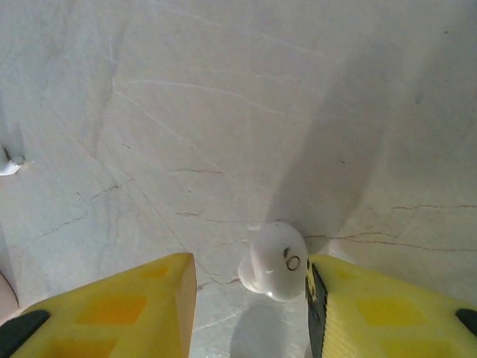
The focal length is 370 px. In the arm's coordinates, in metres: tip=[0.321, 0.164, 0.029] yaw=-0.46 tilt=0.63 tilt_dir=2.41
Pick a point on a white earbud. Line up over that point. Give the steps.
White earbud: pixel (272, 269)
Going straight down, the gripper lands at: (268, 257)
Offset right in the image ≈ 0.001 m
Offset up in the image ≈ -0.003 m
Image right, in the arm's axes = (cos(yaw), sin(yaw)) = (cos(-0.46), sin(-0.46)) = (0.896, -0.444)
Image up, in the arm's axes = (-sin(yaw), cos(yaw)) = (0.444, 0.896)
Move = offset right × image right + offset up × image up = 0.001 × (0.896, -0.444) + (-0.003) × (0.444, 0.896) = (0.000, -0.003) m
Target = tip + move = (0.321, 0.164) + (0.000, -0.003) = (0.321, 0.161) m
Distance to move = √(0.000² + (-0.003)²) = 0.003 m
Lined up before the move (within 0.02 m)? 0.003 < 0.02, so yes
